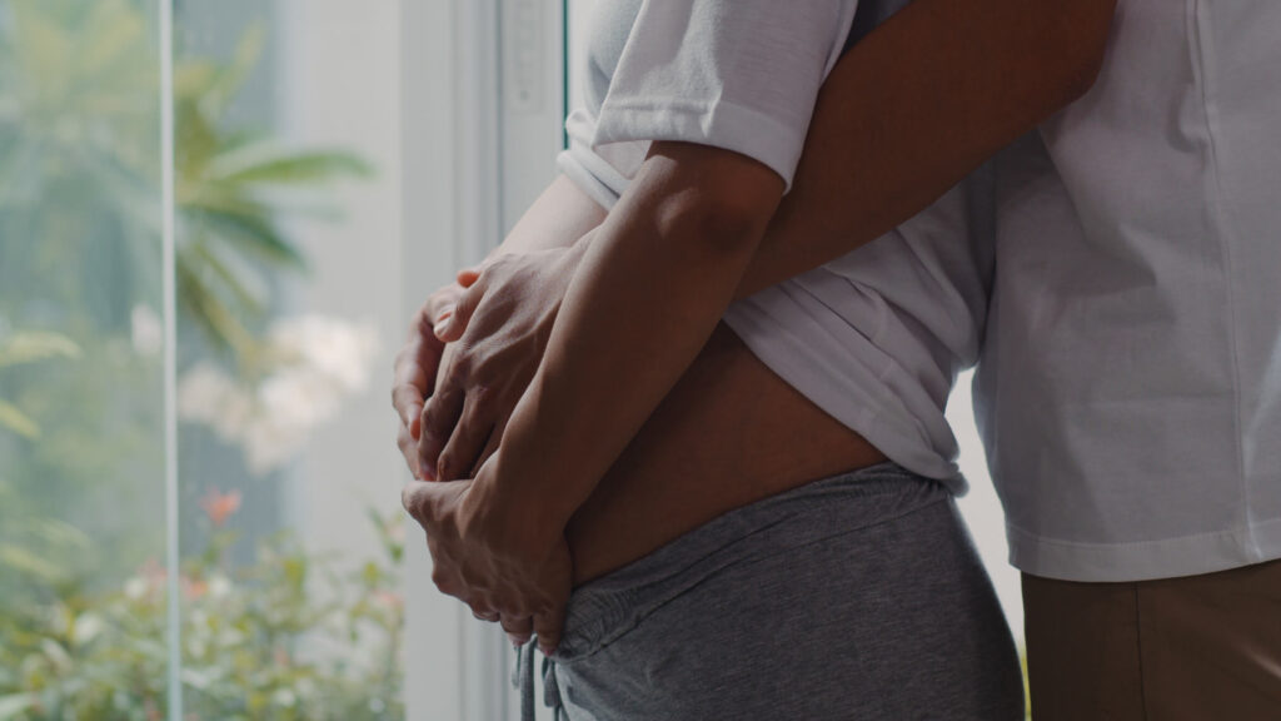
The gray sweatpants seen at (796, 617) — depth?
About 910 mm

